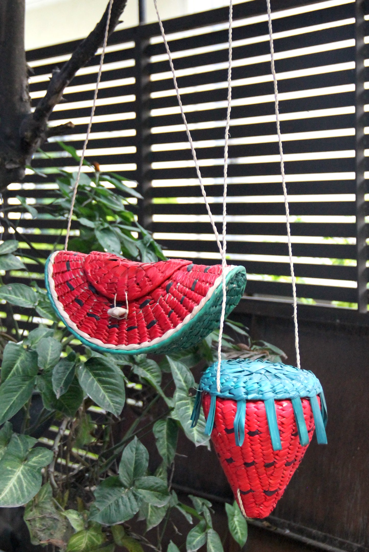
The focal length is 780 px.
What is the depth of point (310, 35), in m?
1.374
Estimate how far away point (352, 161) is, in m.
1.350
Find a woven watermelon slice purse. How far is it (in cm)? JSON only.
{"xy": [139, 300], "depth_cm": 97.8}
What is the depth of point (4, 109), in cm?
117.4
